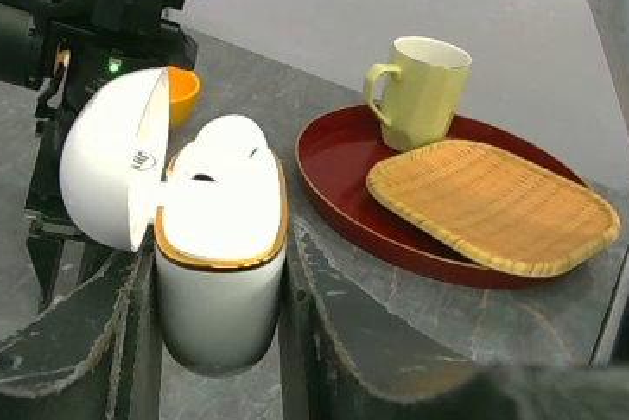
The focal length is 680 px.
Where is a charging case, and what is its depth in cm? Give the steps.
Position in the image: (213, 203)
Opposite edges: (102, 87), (276, 324)
Apparent span = √((276 - 102)² + (324 - 87)²) = 294 px
Actual span ≈ 5.1 cm
Depth = focal length × actual span / apparent span = 680 × 5.1 / 294 = 11.8 cm
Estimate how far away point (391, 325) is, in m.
0.090
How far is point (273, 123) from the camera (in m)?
0.782
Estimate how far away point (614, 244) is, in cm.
64.5
